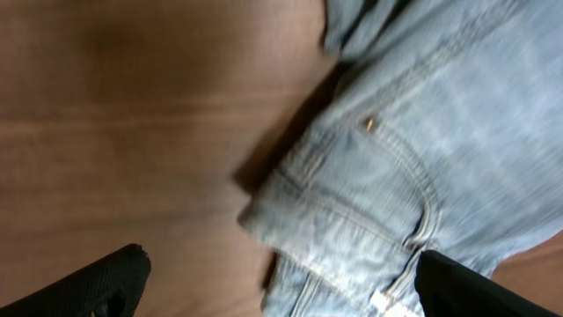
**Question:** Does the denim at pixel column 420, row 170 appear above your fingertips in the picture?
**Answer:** Yes.

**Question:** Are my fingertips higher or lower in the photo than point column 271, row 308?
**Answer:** Higher.

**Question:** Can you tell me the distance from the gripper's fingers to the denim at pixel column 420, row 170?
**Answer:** 14 centimeters.

